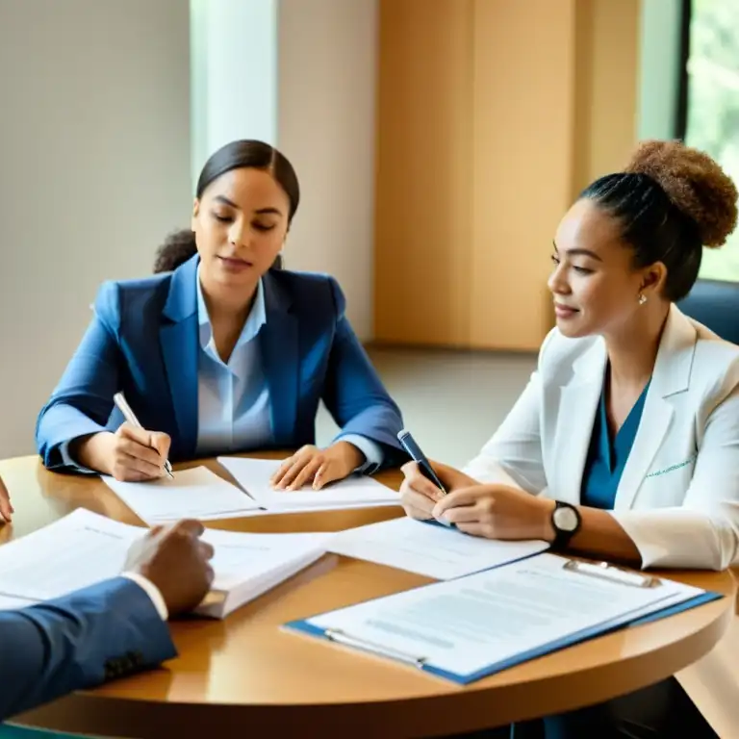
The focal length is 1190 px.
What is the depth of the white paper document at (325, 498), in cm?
196.6
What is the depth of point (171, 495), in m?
1.917
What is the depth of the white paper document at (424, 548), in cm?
164.4
